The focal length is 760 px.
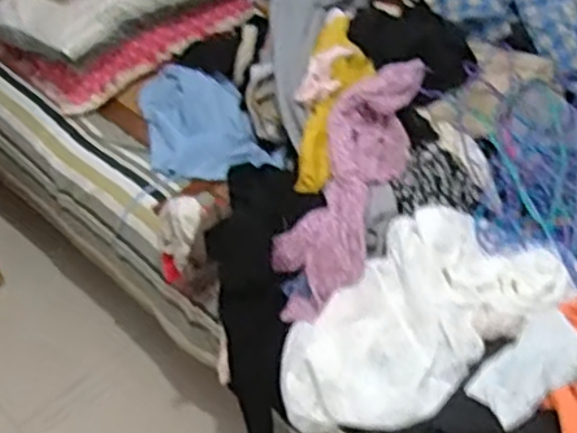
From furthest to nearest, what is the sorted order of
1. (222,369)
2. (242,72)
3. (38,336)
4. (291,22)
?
(38,336)
(242,72)
(291,22)
(222,369)

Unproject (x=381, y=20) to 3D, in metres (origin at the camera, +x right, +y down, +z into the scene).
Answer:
(0.186, -0.392, 1.498)

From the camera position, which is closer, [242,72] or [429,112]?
[429,112]

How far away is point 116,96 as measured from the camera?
177.8 centimetres

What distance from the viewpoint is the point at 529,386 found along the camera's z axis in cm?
110.0

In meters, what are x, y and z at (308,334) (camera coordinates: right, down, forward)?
(0.035, 0.197, 1.276)

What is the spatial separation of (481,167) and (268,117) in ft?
1.489

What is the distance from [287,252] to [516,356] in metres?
0.417

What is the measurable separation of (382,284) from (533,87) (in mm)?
642

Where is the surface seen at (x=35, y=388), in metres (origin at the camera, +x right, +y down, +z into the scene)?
(-0.605, 0.412, 1.891)

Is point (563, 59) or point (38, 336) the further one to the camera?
point (38, 336)

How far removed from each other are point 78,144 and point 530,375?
1.124 metres

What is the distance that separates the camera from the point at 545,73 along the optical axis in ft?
5.465

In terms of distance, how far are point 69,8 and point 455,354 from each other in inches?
43.97

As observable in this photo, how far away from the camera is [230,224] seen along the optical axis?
4.599ft

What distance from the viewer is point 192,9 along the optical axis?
1904 mm

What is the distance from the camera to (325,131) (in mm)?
1426

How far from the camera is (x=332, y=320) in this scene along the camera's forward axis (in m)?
1.259

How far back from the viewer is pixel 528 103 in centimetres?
158.3

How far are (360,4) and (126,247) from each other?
769mm

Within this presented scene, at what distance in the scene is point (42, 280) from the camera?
1941 mm

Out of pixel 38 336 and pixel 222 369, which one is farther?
pixel 38 336

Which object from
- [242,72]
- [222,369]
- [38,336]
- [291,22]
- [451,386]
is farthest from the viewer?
[38,336]
